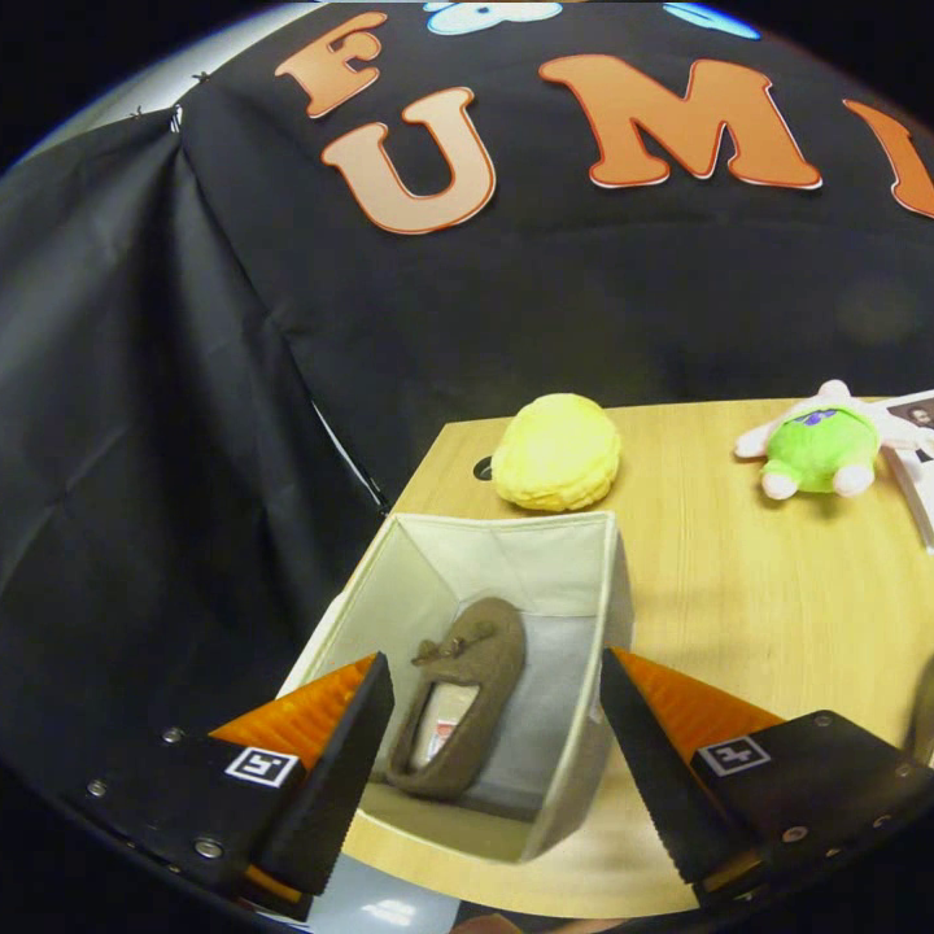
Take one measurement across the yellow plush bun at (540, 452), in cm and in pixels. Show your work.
Real span ≈ 14.6 cm
Opposite edges: (494, 452), (619, 452)
Span in pixels = 619 − 494 = 125 px
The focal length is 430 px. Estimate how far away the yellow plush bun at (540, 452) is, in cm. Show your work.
Distance from the camera = focal length × real span ÷ span in pixels = 430 × 14.6 ÷ 125 = 50.2 cm
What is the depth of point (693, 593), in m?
0.37
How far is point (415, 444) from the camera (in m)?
0.97
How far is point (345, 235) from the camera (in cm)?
62.2
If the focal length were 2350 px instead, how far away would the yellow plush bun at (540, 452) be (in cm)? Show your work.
Distance from the camera = focal length × real span ÷ span in pixels = 2350 × 14.6 ÷ 125 = 274.5 cm
